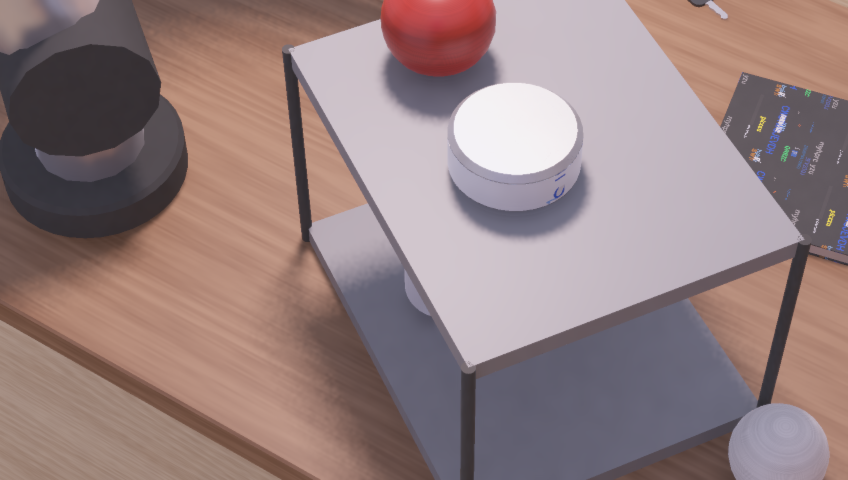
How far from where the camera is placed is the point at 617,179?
1.125 metres

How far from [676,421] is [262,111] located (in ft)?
1.433

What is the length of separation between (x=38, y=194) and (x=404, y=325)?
0.299m

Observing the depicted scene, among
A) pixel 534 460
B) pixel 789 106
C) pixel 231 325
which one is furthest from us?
pixel 789 106

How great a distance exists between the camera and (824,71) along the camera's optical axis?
1463 mm

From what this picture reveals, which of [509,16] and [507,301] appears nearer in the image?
[507,301]

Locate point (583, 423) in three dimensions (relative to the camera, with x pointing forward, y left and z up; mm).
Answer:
(1233, -111, -127)

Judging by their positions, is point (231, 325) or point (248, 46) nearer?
point (231, 325)

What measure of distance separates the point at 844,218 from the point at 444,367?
0.334m

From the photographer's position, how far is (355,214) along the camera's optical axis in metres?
1.354

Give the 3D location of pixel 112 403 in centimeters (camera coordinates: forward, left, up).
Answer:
(228.3, 40.0, -21.0)

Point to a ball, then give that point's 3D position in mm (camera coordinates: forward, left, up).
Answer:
(778,445), at (1164, -232, -135)

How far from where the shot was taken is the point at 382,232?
1.342 metres

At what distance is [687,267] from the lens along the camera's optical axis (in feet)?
3.543

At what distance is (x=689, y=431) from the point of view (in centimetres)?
122.8

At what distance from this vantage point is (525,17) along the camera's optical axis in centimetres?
121.7

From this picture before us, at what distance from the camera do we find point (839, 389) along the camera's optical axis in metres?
1.267

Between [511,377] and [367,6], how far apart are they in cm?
40.9
